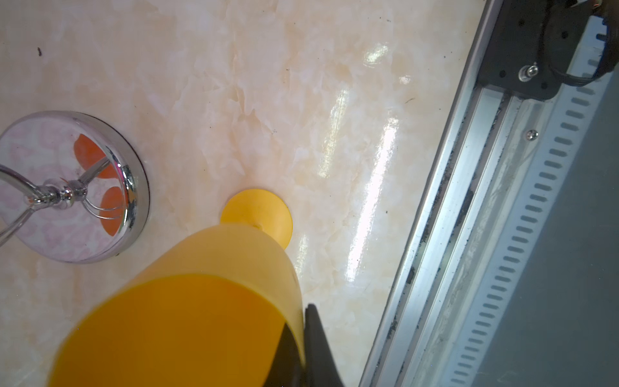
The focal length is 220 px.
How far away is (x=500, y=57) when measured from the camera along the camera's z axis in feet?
0.639

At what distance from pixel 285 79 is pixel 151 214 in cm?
19.3

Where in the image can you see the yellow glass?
(187, 302)

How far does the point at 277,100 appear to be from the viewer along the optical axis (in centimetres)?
21.1

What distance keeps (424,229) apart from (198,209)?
0.807 feet

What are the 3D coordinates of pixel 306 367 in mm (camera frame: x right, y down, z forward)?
(2, 47, 63)

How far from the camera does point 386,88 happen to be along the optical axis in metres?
0.208

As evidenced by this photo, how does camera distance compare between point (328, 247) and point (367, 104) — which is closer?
point (367, 104)

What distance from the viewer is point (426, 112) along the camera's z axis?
212 millimetres

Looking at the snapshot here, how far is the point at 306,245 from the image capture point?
23.8cm

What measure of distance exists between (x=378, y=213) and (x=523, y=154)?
151 millimetres

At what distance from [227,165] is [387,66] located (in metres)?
0.181

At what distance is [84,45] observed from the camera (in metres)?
0.205

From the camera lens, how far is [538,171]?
218mm

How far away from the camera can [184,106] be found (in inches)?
8.41

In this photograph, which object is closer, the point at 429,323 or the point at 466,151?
the point at 466,151

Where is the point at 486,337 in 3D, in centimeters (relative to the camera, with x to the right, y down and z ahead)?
(21.6, 15.7, 25.2)

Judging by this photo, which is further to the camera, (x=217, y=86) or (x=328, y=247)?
(x=328, y=247)
